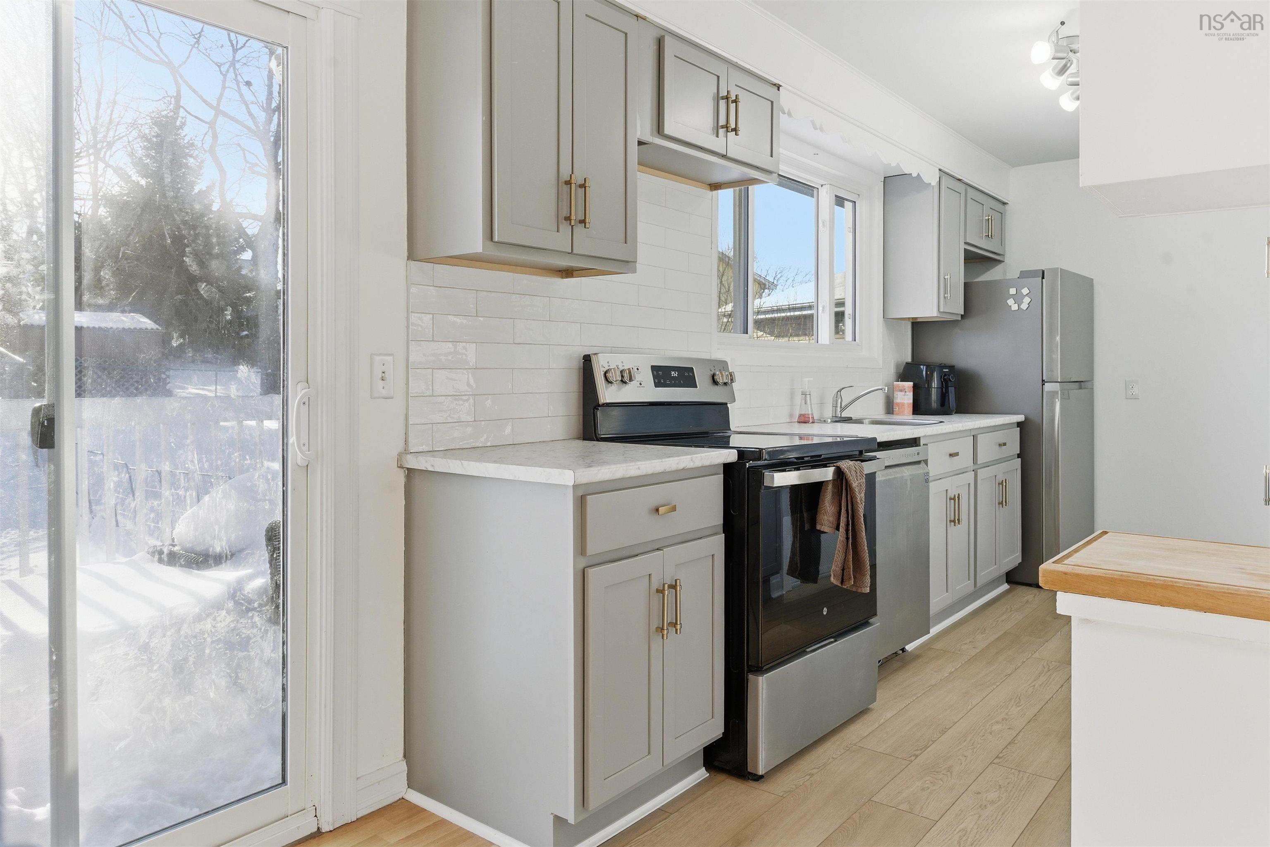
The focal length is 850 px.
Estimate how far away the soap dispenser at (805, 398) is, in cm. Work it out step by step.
Edge pixels: (806, 378), (806, 423)
Physical size ≈ 20.2 cm
Size in the image = 423 - 378 = 45 px
Distance = focal length · physical size / size in the image = 850 · 20.2 / 45 = 381.6 cm
